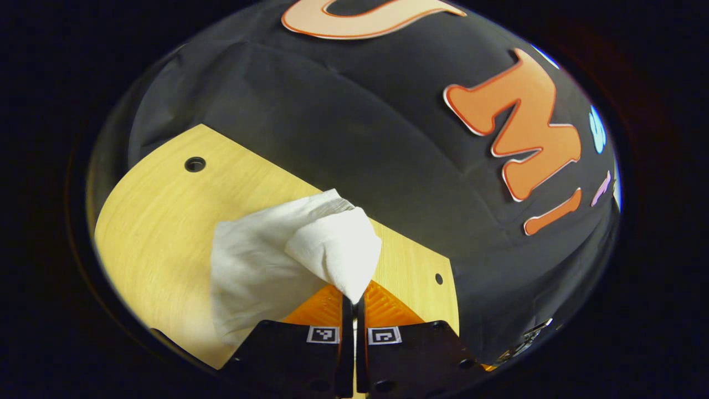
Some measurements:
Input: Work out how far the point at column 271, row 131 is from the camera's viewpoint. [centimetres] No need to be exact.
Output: 37
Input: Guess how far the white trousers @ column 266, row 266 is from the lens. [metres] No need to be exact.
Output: 0.26
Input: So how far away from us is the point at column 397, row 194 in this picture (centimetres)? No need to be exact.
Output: 45
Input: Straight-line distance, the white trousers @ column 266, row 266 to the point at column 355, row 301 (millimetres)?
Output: 221
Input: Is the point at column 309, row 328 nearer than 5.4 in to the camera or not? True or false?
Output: true
